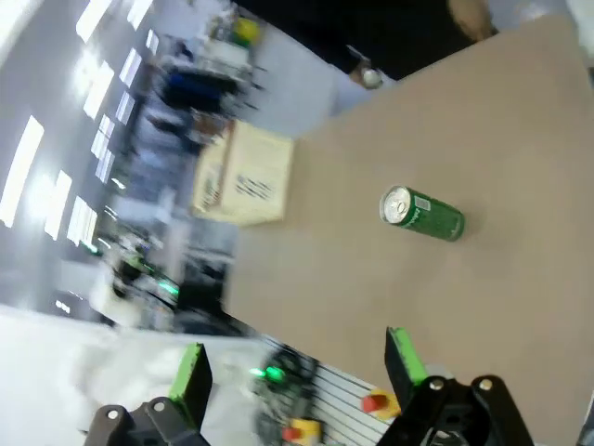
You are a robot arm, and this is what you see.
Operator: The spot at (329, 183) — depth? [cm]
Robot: around 79.3 centimetres
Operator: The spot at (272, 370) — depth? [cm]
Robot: around 100.9 centimetres
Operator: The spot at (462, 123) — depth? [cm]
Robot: around 47.9 centimetres
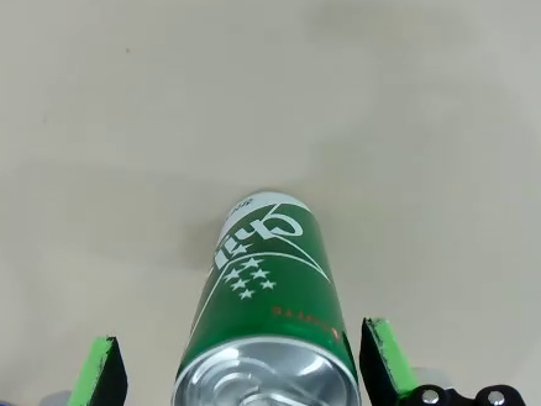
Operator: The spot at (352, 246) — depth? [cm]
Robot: around 24.3 centimetres
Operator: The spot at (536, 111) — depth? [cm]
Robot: around 21.9 centimetres
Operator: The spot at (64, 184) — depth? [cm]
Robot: around 23.3 centimetres
